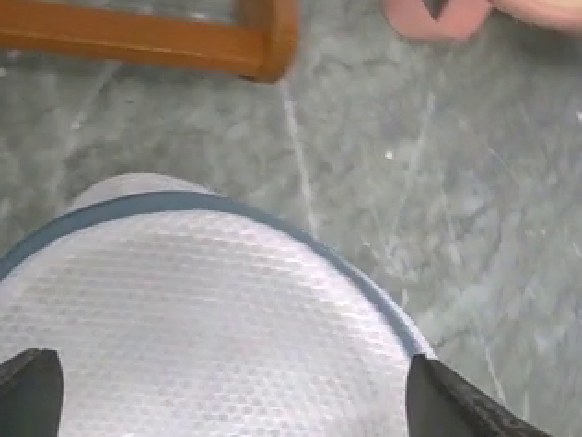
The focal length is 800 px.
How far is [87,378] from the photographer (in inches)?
9.67

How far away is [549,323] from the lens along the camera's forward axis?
0.401 meters

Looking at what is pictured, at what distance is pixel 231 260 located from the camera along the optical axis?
0.786 feet

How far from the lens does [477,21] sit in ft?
1.343

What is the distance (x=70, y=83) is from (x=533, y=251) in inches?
9.46

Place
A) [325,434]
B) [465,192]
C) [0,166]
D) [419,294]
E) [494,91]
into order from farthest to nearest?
[494,91]
[465,192]
[419,294]
[0,166]
[325,434]

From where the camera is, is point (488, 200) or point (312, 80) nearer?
point (312, 80)

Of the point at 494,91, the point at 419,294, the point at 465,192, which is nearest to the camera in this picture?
the point at 419,294

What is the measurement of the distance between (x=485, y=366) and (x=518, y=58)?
0.174 meters

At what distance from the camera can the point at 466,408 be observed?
111 mm

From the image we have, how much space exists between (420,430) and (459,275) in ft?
0.861

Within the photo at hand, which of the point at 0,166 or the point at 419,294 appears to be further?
the point at 419,294

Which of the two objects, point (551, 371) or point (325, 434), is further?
point (551, 371)

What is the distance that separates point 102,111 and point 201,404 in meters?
0.140

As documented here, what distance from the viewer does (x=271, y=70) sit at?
0.341 m

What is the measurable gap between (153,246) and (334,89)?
6.77 inches

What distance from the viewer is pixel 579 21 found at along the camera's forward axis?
40.8 centimetres

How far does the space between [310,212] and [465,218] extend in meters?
0.086

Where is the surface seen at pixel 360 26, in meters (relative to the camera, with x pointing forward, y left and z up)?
(0.401, -0.034, 0.094)

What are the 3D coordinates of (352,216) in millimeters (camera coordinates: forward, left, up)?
(368, -28, 0)

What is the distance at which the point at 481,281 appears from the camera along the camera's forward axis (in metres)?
0.389

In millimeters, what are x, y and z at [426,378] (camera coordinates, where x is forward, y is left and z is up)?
(129, -22, -26)

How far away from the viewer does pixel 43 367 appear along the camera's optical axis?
0.436 feet
